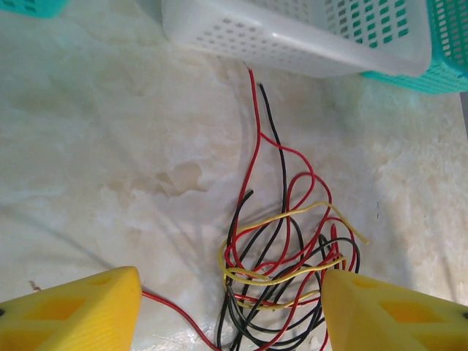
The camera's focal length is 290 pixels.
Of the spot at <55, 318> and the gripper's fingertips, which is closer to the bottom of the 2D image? The spot at <55, 318>.
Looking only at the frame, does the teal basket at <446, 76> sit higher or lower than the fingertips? Higher.
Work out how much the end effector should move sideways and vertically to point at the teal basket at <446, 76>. Right by 24.3cm / up by 3.4cm.
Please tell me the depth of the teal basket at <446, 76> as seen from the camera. 32.2cm.
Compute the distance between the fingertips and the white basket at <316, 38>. 16.4cm.
